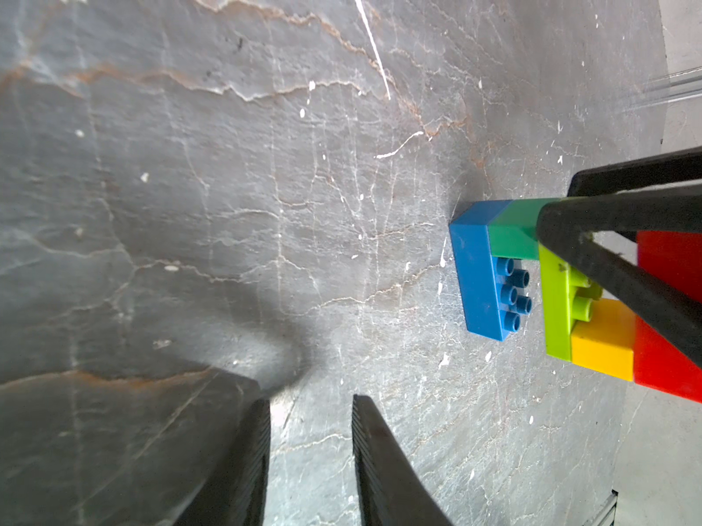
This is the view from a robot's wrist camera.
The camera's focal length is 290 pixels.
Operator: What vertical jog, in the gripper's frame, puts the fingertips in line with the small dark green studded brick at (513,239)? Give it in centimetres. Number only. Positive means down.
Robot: -3.2
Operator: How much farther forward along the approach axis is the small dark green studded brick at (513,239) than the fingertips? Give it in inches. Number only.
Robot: 2.3
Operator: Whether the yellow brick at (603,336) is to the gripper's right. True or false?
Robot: True
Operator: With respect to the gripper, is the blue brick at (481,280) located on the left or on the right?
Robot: right
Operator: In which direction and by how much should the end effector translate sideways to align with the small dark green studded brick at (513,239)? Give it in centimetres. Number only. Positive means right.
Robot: +9.2
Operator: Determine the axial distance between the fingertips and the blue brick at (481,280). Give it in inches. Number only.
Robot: 2.6
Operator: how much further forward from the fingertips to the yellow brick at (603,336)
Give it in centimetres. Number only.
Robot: 3.2
